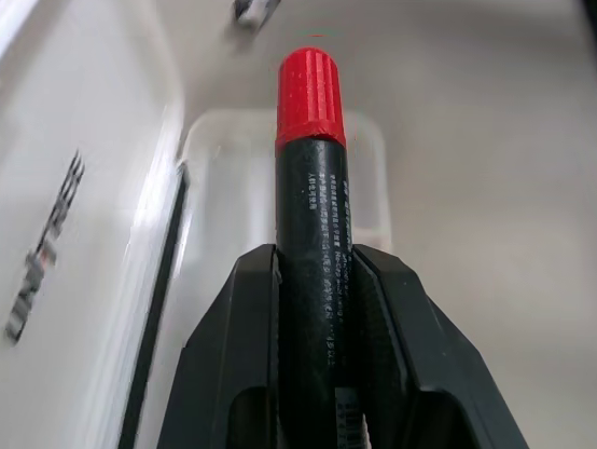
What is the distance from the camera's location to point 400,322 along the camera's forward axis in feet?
0.21

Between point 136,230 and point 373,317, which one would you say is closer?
point 373,317

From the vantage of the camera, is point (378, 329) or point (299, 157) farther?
point (299, 157)

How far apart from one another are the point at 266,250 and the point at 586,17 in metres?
0.30

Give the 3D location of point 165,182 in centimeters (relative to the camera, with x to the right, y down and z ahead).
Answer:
(-5.5, -1.7, 17.6)

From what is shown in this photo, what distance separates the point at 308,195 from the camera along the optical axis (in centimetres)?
9.3

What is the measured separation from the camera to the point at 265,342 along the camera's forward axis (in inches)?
2.44

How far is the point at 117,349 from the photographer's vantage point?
0.454 ft

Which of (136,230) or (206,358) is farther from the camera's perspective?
(136,230)

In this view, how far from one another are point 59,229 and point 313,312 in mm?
76

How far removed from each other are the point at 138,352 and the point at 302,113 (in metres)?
0.10

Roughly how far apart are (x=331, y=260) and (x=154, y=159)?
116mm

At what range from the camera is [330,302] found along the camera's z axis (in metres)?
0.08

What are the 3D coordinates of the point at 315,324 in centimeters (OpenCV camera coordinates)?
(0.3, 1.9, 7.9)

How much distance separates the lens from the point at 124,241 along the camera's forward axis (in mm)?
149

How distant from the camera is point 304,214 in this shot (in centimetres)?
9.1

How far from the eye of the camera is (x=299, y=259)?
0.283 ft
